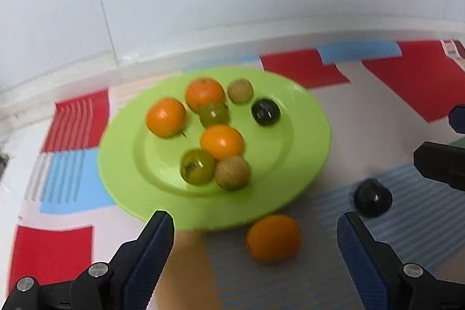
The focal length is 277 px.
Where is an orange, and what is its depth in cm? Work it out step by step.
Pixel: (273, 237)
Edges: (246, 247), (300, 230)
Size in the image = √((300 − 246)² + (247 − 230)²) = 57 px
Physical size ≈ 3.5 cm
Distance from the camera = focal length × physical size / size in the image = 277 × 3.5 / 57 = 17.0 cm
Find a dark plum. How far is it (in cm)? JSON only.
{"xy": [372, 197], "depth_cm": 18.1}
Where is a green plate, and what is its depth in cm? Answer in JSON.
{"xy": [295, 126], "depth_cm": 25.6}
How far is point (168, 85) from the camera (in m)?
0.30
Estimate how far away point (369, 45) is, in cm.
38.7
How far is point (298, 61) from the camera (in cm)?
35.5
